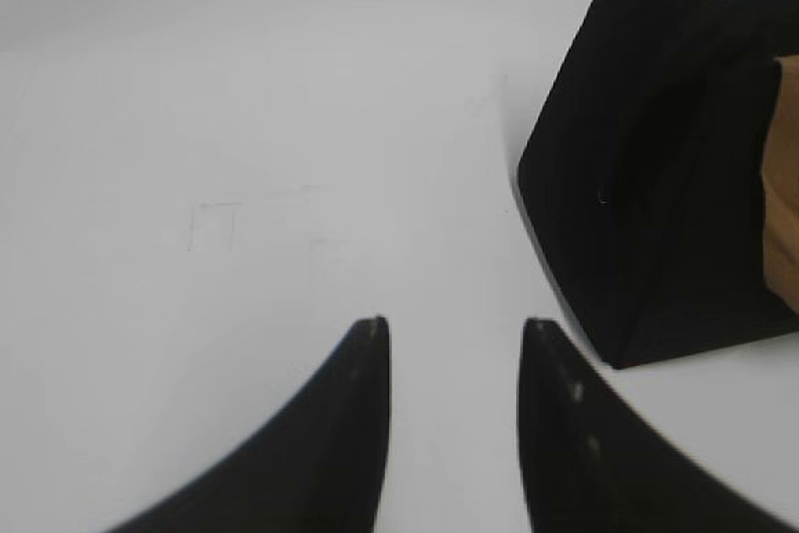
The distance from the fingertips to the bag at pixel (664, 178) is 215 mm.
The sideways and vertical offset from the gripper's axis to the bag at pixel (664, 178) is 96 mm to the right and 31 mm down.
